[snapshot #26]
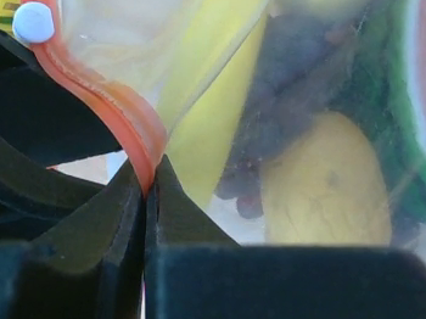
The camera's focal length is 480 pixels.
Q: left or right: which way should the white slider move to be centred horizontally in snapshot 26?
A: Right.
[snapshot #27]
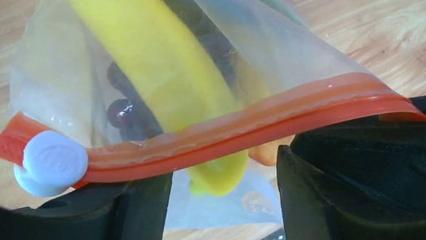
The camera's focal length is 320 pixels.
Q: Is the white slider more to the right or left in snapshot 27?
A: Left.
